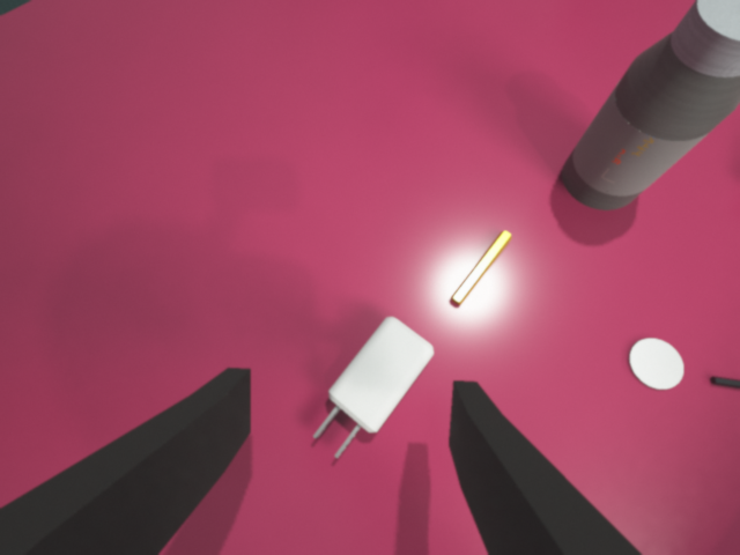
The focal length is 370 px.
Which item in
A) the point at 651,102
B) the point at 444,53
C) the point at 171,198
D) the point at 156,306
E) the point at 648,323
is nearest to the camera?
the point at 651,102

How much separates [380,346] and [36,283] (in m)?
0.206

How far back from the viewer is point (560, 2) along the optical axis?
25.9 cm

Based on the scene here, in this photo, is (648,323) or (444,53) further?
(444,53)

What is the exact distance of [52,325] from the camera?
20.8cm

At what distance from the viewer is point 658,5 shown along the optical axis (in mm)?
252

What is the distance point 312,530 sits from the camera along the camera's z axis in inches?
6.55

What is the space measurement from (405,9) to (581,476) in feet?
1.005

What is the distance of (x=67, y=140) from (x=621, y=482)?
374 mm

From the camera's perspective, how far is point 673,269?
192mm

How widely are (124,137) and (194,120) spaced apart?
0.048 meters

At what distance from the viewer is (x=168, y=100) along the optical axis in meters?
0.257

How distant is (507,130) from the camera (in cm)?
22.8

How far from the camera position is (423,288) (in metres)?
0.199

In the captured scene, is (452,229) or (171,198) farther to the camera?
(171,198)

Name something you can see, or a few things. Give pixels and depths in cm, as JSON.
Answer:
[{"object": "charger", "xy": [378, 377], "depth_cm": 16.9}, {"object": "coin", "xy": [656, 363], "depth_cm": 17.6}, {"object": "bottle", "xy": [659, 108], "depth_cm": 14.4}]

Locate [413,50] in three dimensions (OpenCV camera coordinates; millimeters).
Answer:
(30, -155, 255)

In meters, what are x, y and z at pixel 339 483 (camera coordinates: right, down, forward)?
(-0.014, 0.095, 0.172)
